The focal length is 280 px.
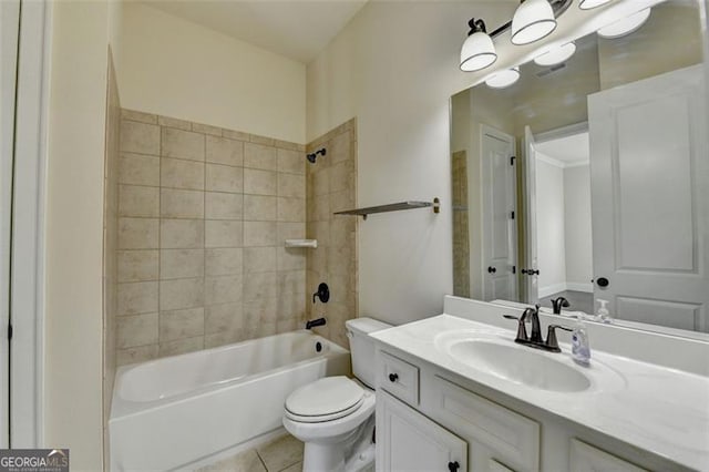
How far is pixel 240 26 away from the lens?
216 centimetres

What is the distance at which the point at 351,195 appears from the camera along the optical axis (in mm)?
2082

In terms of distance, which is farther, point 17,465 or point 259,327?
point 259,327

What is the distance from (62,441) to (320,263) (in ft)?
5.55

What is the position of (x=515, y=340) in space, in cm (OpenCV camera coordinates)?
(58, 38, 103)

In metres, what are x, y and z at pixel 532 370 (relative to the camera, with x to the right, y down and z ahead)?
(0.59, 0.45, 0.95)

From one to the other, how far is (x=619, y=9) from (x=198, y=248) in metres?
2.51

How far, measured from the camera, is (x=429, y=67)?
1.53 m

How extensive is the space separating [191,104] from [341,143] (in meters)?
1.16

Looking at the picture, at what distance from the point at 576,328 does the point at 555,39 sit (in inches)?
41.4

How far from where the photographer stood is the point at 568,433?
599 millimetres

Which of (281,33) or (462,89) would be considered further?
(281,33)

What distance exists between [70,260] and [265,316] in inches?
60.3

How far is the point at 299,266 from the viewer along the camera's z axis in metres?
2.62

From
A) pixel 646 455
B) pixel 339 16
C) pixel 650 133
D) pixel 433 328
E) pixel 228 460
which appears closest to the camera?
pixel 646 455

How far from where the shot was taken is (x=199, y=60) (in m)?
2.16

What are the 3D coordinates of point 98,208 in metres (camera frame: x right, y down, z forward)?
(-0.97, -0.10, 1.08)

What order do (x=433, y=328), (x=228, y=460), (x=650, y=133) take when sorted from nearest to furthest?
(x=650, y=133) < (x=433, y=328) < (x=228, y=460)

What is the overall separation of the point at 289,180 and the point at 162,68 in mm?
1182

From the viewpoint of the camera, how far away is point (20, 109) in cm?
91

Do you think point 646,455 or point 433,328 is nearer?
point 646,455

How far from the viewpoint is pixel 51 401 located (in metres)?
0.99

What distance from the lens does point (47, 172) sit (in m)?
0.98
